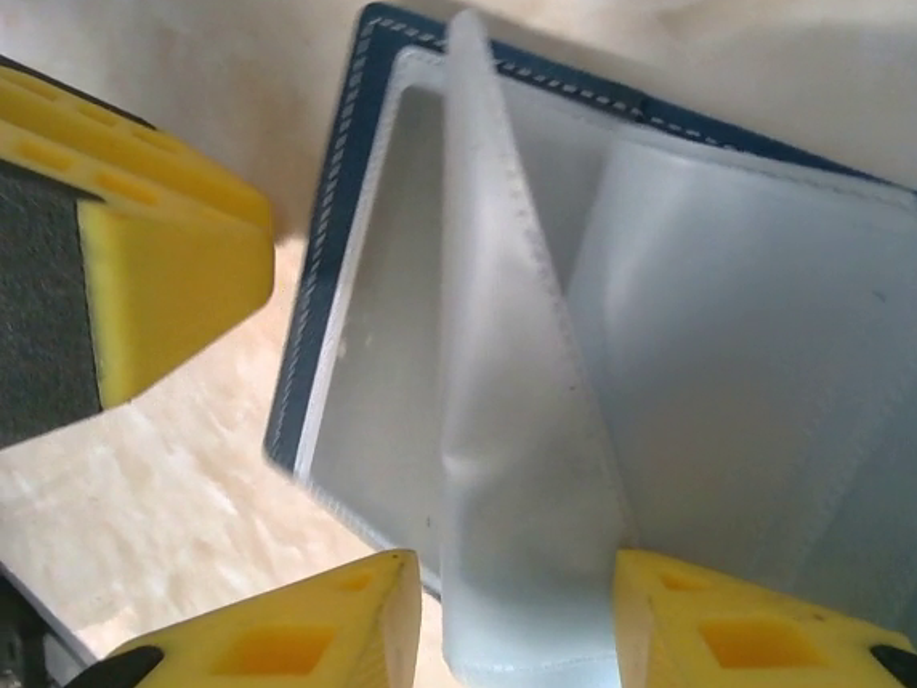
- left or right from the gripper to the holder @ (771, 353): right
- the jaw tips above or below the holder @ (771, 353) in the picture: below
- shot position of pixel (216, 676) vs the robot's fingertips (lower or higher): lower
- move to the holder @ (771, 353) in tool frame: 1.5 inches right, then 1.2 inches up, then 0.5 inches forward
